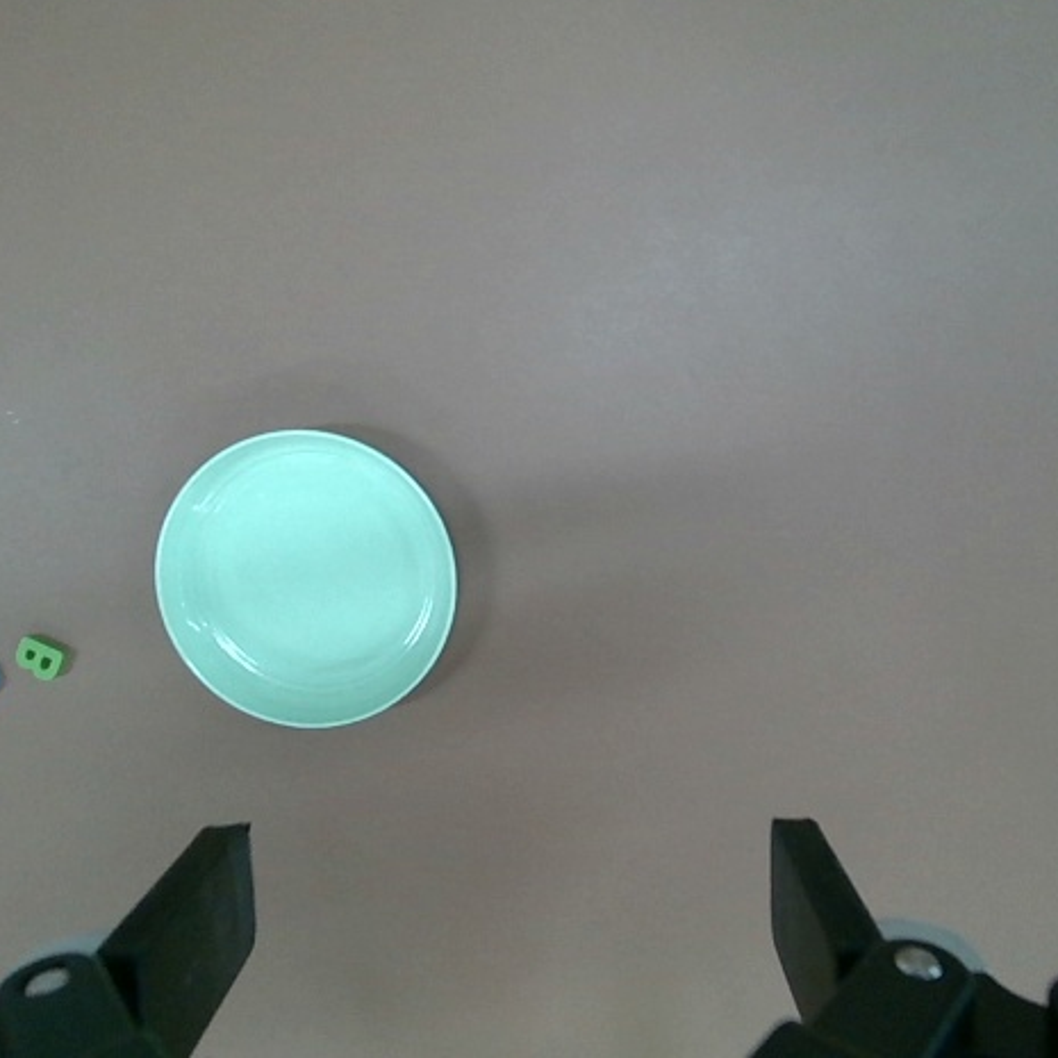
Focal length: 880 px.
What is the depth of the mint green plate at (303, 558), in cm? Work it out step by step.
Real span ≈ 19.7 cm
Edge pixels: (155, 579), (456, 579)
Apparent span = 456 - 155 = 301 px
Depth = focal length × real span / apparent span = 880 × 19.7 / 301 = 57.6 cm
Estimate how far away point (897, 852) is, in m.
0.615
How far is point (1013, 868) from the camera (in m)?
0.614
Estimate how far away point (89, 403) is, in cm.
58.5
